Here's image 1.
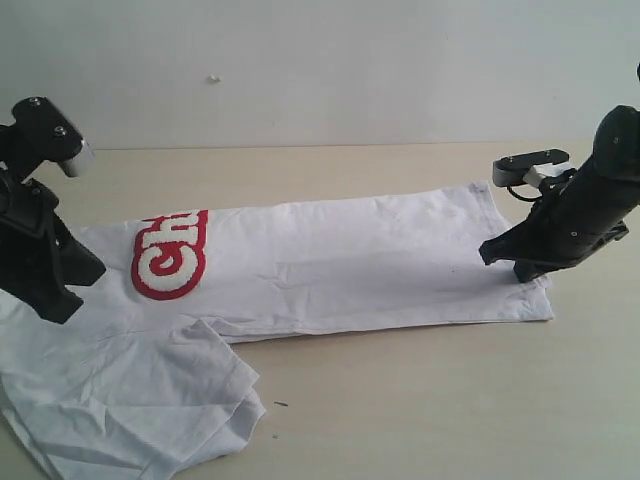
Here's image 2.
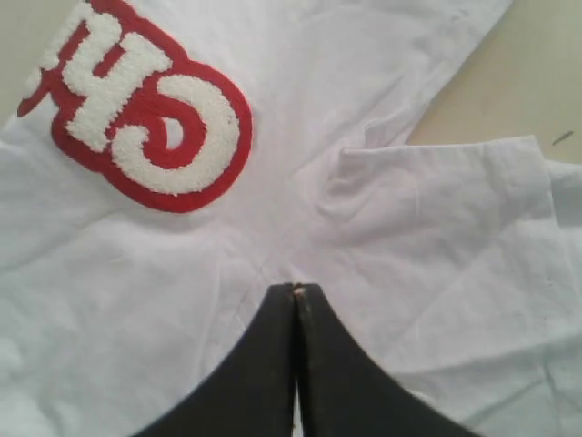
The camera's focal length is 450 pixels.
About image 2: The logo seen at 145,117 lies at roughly 11.2 inches from the camera.
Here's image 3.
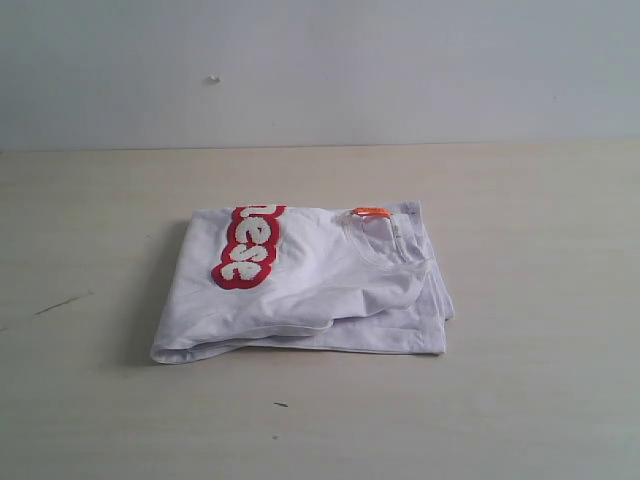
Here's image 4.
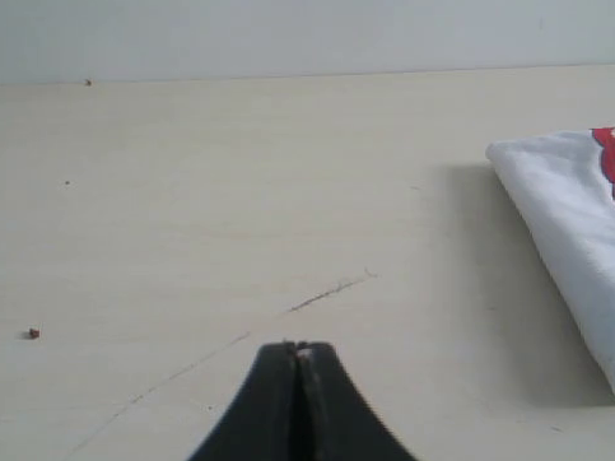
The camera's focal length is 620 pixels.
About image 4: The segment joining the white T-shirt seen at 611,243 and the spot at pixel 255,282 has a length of 8.1 inches.
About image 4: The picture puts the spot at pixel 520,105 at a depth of 23.0 inches.
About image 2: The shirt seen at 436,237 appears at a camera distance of 10.0 inches.
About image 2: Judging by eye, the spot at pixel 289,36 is 11.0 inches from the camera.
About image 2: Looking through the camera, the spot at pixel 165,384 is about 10.1 inches away.
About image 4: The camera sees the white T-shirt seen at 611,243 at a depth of 14.0 inches.
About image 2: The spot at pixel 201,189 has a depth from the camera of 10.8 inches.
